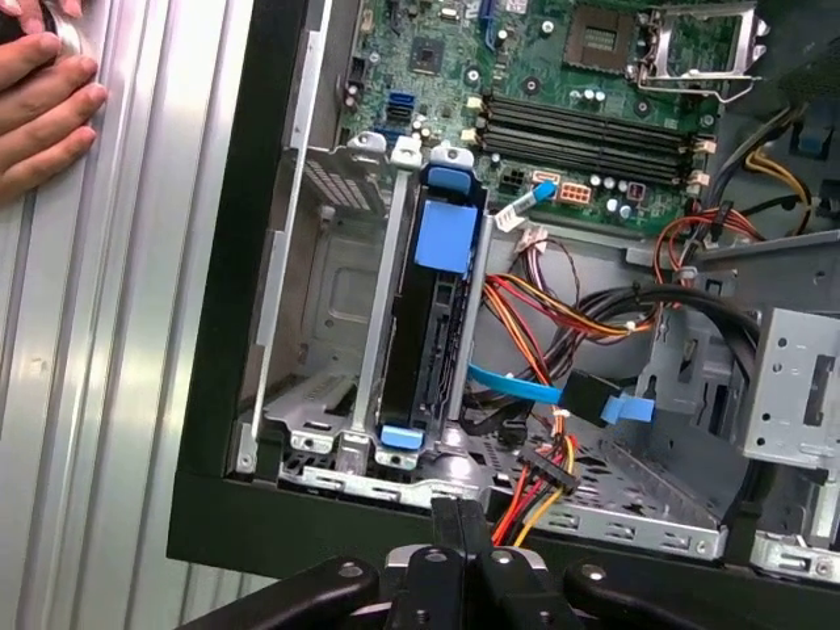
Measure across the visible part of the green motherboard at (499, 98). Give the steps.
True size ≈ 23.9 cm
Edges: (350, 79), (715, 126)
Apparent size = √((715 − 350)² + (126 − 79)²) = 368 px
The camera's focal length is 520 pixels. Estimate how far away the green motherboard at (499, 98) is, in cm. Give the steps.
Distance from the camera = focal length × true size / apparent size = 520 × 23.9 / 368 = 33.8 cm
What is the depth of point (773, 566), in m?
0.200
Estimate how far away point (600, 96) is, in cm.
33.0
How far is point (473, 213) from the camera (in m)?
0.205
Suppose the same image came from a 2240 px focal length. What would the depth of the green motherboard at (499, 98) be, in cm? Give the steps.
Distance from the camera = focal length × true size / apparent size = 2240 × 23.9 / 368 = 145.5 cm
